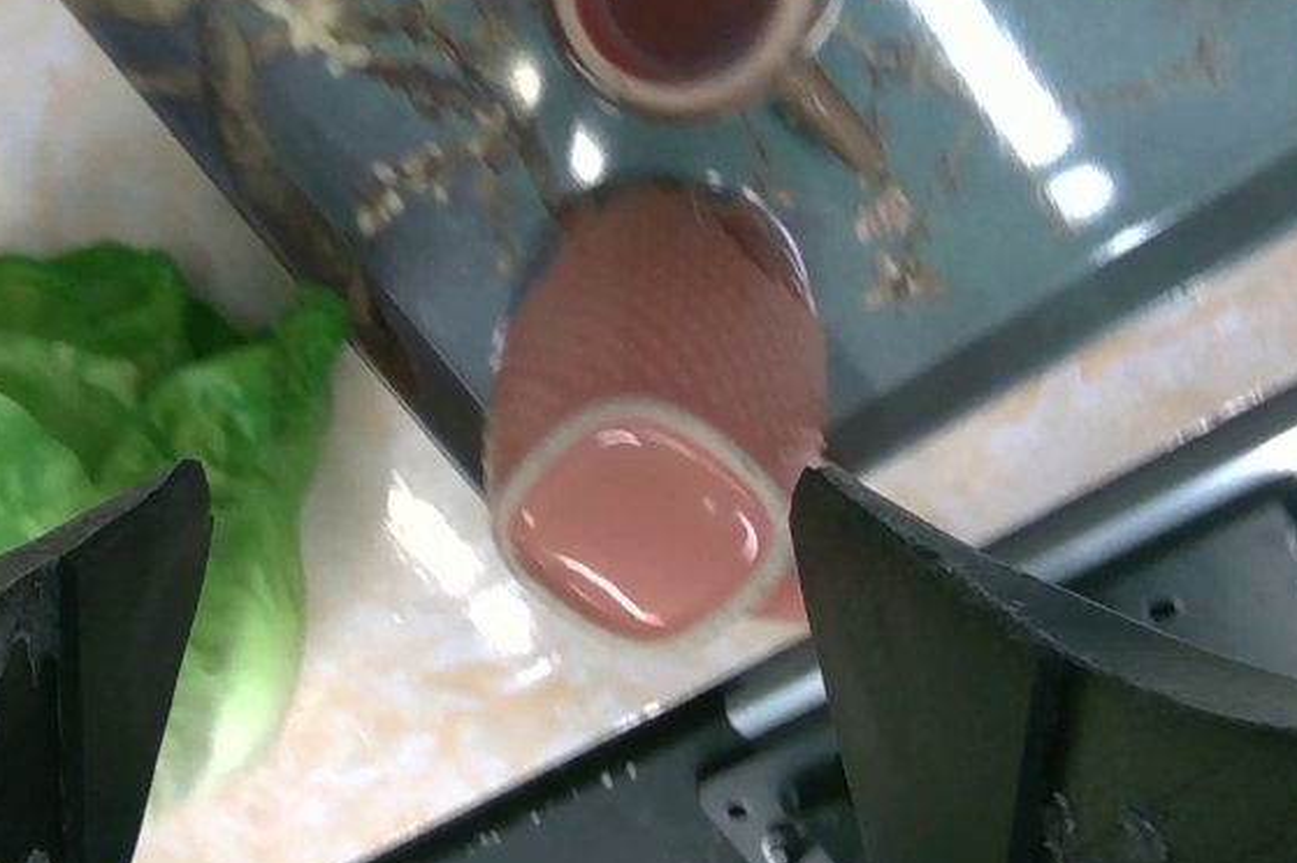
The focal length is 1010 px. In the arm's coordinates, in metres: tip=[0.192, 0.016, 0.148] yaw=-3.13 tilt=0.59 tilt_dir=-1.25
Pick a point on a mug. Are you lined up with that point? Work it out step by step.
Mug: at (655, 455)
Spot straight below the gripper: (543, 401)
Error right in the image ≈ 0.021 m
Error up in the image ≈ -0.005 m
Image right, in the arm's axes = (cos(yaw), sin(yaw)) = (cos(-3.13), sin(-3.13)) = (-1.000, -0.012)
Image up, in the arm's axes = (-sin(yaw), cos(yaw)) = (0.012, -1.000)
Move = error right × image right + error up × image up = 0.021 × (-1.000, -0.012) + (-0.005) × (0.012, -1.000) = (-0.021, 0.005) m
Goal = tip + move = (0.192, 0.016) + (-0.021, 0.005) = (0.171, 0.021) m
Distance to move = √((-0.021)² + 0.005²) = 0.022 m
Lined up (within 0.02 m)? 0.022 ≥ 0.02, so no
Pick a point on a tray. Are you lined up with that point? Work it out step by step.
Tray: at (1168, 105)
Spot straight below the gripper: (543, 401)
Error right in the image ≈ 0.132 m
Error up in the image ≈ 0.048 m
Image right, in the arm's axes = (cos(yaw), sin(yaw)) = (cos(-3.13), sin(-3.13)) = (-1.000, -0.012)
Image up, in the arm's axes = (-sin(yaw), cos(yaw)) = (0.012, -1.000)
Move = error right × image right + error up × image up = 0.132 × (-1.000, -0.012) + 0.048 × (0.012, -1.000) = (-0.131, -0.050) m
Goal = tip + move = (0.192, 0.016) + (-0.131, -0.050) = (0.061, -0.034) m
Distance to move = √((-0.131)² + (-0.050)²) = 0.140 m
Lined up (within 0.02 m)? 0.140 ≥ 0.02, so no
